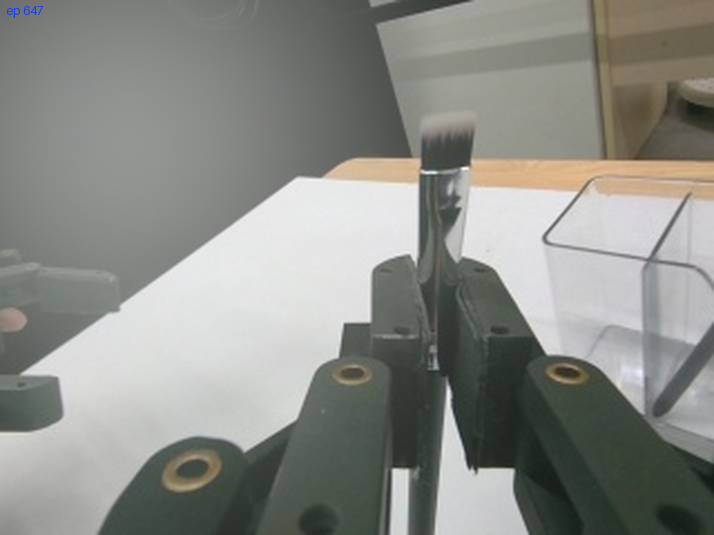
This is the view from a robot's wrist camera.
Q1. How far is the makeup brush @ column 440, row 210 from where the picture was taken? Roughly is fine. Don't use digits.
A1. Nine centimetres.

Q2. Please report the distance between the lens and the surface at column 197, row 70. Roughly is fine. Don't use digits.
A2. One hundred twenty-eight centimetres.

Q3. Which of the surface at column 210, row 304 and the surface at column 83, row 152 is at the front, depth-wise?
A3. The surface at column 210, row 304.

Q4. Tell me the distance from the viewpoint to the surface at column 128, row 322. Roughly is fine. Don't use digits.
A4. Fifty-one centimetres.

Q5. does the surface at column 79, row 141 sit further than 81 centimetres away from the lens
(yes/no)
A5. Yes.

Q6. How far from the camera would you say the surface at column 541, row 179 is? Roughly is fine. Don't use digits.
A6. Forty-nine centimetres.

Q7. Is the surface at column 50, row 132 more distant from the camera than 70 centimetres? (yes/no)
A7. Yes.

